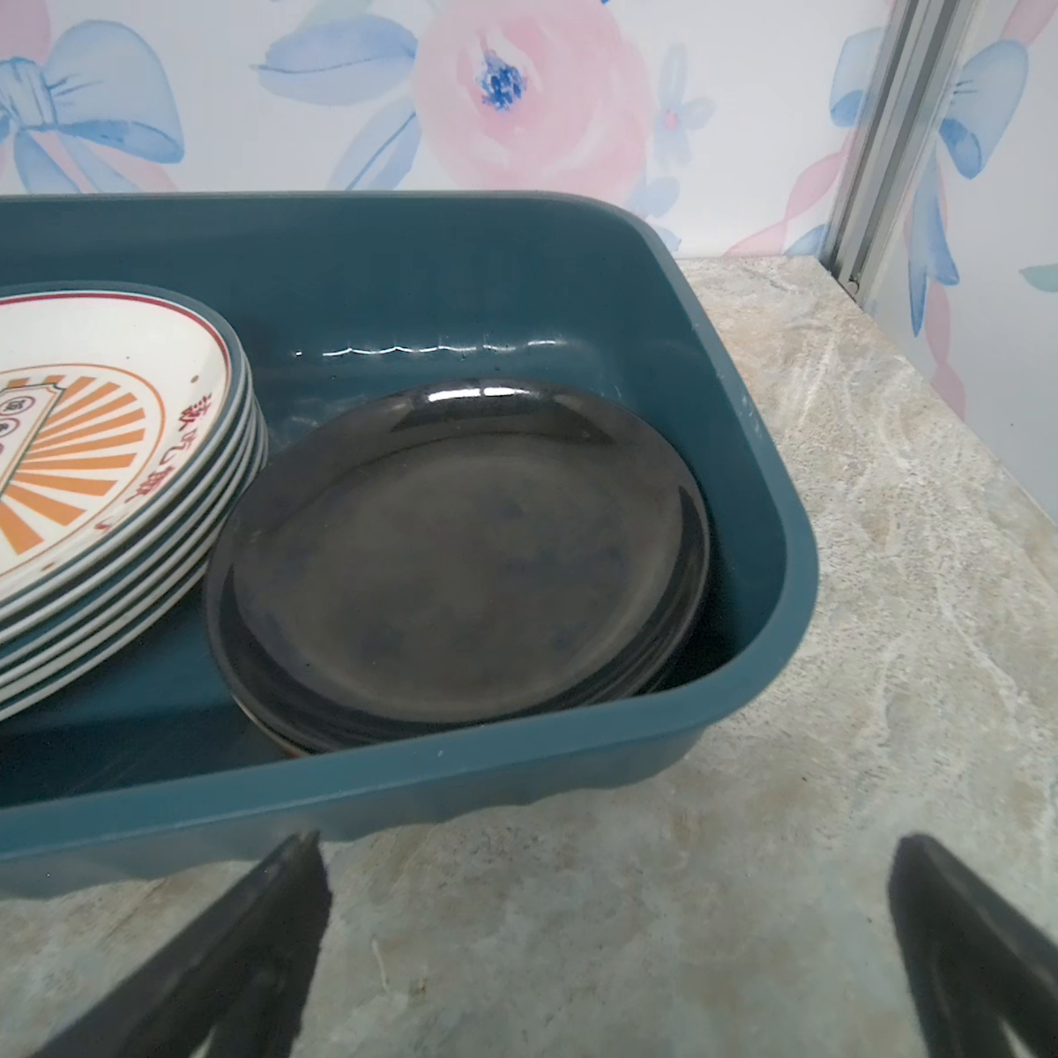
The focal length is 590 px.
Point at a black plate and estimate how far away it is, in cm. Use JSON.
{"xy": [456, 570], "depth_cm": 19.7}
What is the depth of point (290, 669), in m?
0.165
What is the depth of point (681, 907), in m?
0.163
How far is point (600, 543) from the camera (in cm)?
20.0
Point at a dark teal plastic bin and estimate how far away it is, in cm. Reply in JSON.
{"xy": [374, 295], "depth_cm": 28.3}
